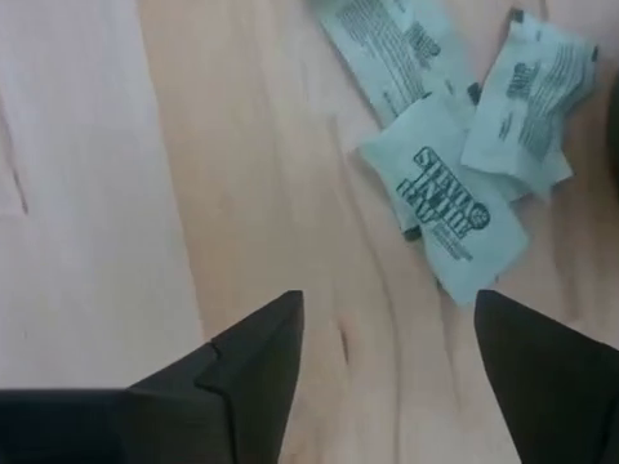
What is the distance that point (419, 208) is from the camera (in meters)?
0.131

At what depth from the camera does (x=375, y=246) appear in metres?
0.139

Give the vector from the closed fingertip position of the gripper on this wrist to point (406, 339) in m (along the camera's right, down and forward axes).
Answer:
(0.012, 0.018, 0.034)

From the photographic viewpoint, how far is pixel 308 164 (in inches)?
5.37

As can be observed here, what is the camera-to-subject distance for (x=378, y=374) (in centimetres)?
14.2

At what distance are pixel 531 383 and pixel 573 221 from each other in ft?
0.288

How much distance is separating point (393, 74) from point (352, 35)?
0.017 metres

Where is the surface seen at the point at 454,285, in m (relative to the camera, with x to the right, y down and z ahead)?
(0.048, 0.018, 0.135)

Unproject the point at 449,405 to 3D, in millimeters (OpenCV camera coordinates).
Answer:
(49, 61, 143)

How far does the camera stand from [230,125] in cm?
13.5

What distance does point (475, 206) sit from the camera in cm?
13.2

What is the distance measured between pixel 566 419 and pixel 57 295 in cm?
14.1

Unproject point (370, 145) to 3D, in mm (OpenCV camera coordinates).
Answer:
(19, -27, 129)

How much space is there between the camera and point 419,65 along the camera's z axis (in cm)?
13.1

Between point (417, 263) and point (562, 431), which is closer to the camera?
point (562, 431)

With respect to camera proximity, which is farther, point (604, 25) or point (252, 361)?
point (604, 25)

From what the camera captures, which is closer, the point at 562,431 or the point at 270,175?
the point at 562,431

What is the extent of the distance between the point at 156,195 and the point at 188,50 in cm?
4.6

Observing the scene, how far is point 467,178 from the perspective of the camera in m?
0.131

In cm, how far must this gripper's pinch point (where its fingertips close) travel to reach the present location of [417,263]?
3.6

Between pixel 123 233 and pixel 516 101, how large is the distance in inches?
5.26

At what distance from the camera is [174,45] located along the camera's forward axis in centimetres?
13.3

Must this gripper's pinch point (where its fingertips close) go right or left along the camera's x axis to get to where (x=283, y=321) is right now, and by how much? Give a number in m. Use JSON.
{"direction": "left", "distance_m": 0.027}

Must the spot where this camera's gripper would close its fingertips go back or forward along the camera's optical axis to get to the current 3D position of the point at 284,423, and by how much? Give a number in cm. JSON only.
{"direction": "back", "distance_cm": 1.8}
